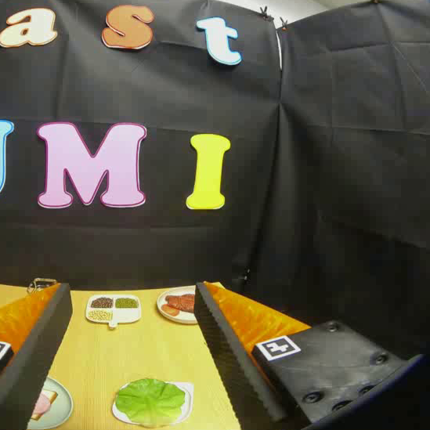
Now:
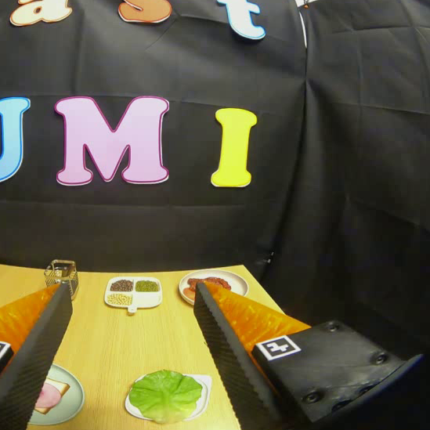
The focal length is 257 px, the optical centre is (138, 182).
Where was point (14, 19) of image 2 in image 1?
[1, 40]
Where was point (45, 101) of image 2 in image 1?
[28, 125]
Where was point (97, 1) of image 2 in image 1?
[82, 25]
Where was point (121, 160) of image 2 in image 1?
[100, 185]
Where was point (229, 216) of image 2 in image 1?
[204, 237]
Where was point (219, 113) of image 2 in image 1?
[194, 138]
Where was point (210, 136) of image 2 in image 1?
[185, 161]
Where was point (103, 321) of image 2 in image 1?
[86, 335]
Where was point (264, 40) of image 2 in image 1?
[240, 65]
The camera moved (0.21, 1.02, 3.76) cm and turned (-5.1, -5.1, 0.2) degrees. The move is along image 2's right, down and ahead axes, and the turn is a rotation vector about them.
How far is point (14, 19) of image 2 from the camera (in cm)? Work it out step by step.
Same point in image 1: (1, 40)
Lens distortion: too large to triangulate
Depth ≈ 70.0 cm
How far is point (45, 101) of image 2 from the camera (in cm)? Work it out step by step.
Same point in image 1: (28, 125)
Lens distortion: too large to triangulate
Depth ≈ 75.9 cm
